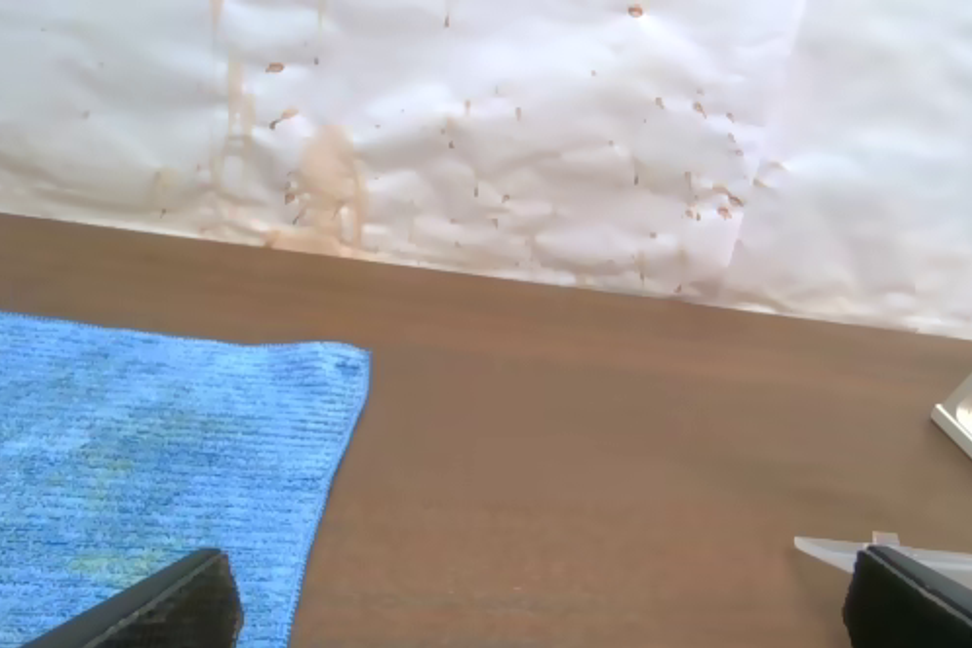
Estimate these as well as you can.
**Please estimate the fingertips' distance from the blue cloth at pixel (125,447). (in centimetres)**
32.5

